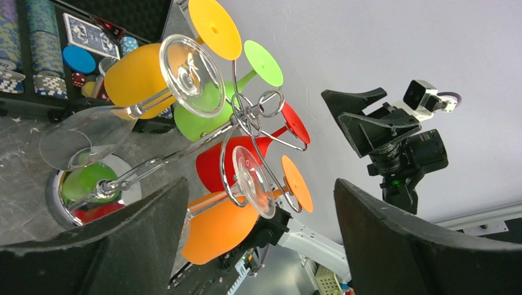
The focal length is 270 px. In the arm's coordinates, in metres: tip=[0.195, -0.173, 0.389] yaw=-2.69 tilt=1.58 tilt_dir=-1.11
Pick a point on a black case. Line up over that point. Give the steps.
Black case: pixel (24, 104)
Spot straight below the gripper: (9, 287)
Gap right in the picture ≈ -0.107 m (measured in the arm's xy plane; from this camera angle, the point appears right of the landing spot)
Gap up in the picture ≈ 0.202 m
Picture right, in the arm's axes = (cos(yaw), sin(yaw)) = (cos(-2.69), sin(-2.69)) = (-0.900, -0.436)
Picture up, in the arm's axes = (-sin(yaw), cos(yaw)) = (0.436, -0.900)
Move = gap right × picture right + gap up × picture up = -0.107 × (-0.900, -0.436) + 0.202 × (0.436, -0.900) = (0.184, -0.135) m
New position = tip + move = (0.195, -0.173) + (0.184, -0.135) = (0.379, -0.308) m
Distance to move = √(0.184² + (-0.135)²) = 0.228 m
Lined up to begin with (within 0.02 m)? 0.228 ≥ 0.02, so no
